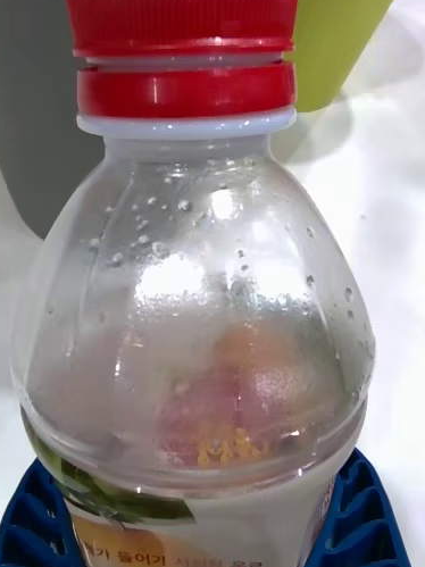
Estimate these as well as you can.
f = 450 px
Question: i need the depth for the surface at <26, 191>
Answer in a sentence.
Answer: The surface at <26, 191> lies at roughly 306 millimeters from the camera.

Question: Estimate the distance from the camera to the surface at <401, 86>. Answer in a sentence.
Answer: From where the picture was taken, the surface at <401, 86> is about 592 millimeters away.

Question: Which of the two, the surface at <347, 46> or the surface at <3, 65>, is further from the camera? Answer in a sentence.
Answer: Given the surface at <347, 46> and the surface at <3, 65>, the farther one from the lens is the surface at <347, 46>.

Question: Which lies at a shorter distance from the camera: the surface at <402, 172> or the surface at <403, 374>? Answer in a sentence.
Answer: In this photo, of the surface at <402, 172> and the surface at <403, 374>, the one closer to the camera is the surface at <403, 374>.

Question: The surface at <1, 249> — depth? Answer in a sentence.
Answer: In this image, the depth of the surface at <1, 249> is roughly 345 millimeters.

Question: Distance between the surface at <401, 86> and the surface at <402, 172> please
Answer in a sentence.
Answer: The actual distance between the surface at <401, 86> and the surface at <402, 172> is close to 167 millimeters.

